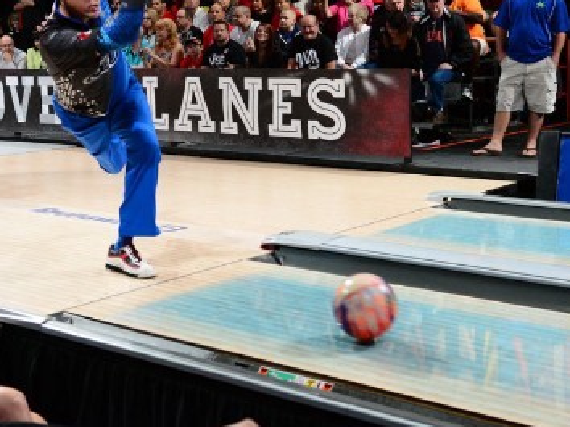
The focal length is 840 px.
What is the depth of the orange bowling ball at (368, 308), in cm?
277.3
